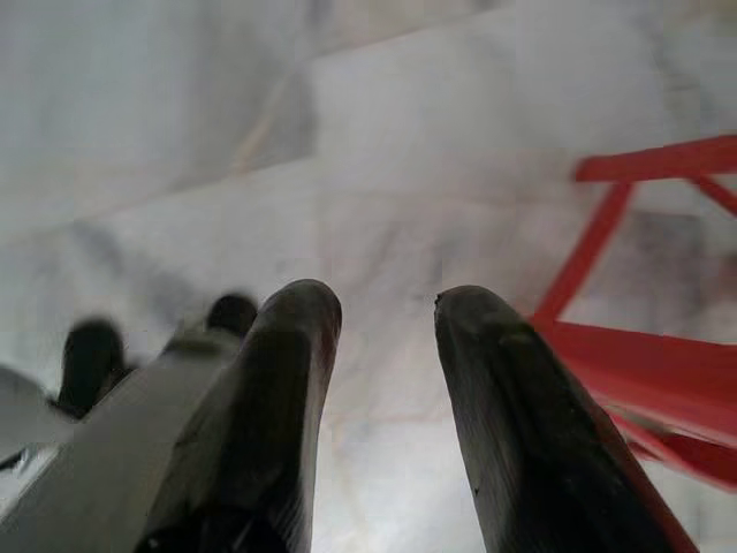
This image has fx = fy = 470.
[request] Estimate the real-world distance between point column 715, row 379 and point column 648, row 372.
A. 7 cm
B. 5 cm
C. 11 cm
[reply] B
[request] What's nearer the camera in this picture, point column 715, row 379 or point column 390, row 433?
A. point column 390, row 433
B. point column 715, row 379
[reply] B
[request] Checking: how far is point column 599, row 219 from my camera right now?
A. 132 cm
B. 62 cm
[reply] B
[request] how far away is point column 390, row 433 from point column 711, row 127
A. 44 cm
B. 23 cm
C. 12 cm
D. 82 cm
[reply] D
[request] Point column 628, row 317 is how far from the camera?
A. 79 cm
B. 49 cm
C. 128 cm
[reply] A
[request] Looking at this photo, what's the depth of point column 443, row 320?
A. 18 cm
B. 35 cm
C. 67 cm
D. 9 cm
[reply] D
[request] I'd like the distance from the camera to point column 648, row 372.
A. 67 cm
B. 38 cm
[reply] B
